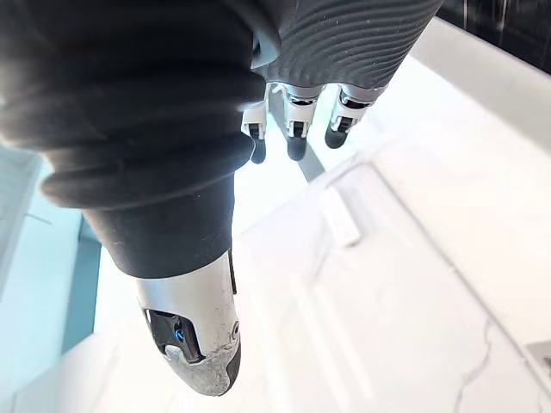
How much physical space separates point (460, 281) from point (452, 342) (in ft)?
0.427

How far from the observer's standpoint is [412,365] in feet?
1.901

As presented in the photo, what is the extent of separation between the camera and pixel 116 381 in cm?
94.2

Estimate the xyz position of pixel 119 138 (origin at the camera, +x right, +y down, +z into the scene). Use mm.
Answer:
(-25, -13, 44)

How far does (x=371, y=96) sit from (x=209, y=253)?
0.340 feet

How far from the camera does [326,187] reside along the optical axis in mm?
849

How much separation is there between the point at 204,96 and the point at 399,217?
29.34 inches

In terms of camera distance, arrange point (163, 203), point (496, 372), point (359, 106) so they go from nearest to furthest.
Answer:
1. point (163, 203)
2. point (359, 106)
3. point (496, 372)

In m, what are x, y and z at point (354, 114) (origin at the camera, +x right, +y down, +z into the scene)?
(0.048, -0.058, 0.148)

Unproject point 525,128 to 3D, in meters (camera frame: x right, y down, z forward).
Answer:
(0.571, -0.198, 0.574)

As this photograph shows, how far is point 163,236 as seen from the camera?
0.175 feet

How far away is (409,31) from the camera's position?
73mm

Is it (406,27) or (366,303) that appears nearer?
(406,27)

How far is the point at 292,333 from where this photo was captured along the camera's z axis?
73.4 cm

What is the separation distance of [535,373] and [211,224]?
2.313ft

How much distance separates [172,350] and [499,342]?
0.688m

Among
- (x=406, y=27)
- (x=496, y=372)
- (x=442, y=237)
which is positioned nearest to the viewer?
(x=406, y=27)

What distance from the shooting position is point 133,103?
0.043 meters

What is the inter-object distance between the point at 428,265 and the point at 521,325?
0.193 meters

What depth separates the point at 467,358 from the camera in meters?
0.533

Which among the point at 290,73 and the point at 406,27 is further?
the point at 290,73

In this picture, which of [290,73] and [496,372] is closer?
[290,73]

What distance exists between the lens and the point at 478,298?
55.5 centimetres
